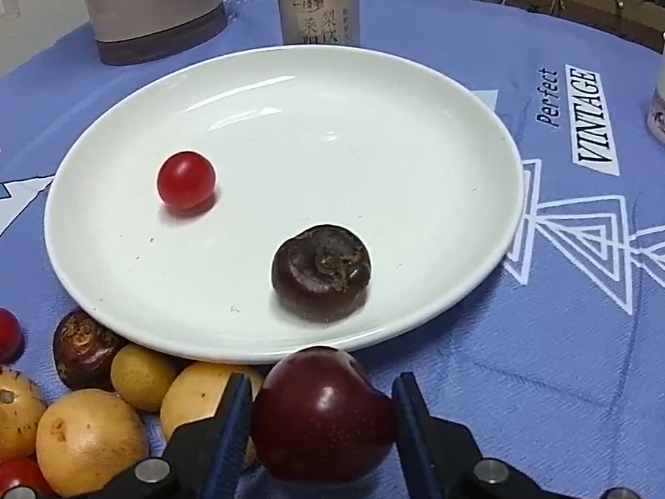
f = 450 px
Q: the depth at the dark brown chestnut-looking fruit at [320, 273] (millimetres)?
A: 179 mm.
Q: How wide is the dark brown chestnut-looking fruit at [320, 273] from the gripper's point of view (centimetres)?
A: 4.0 cm.
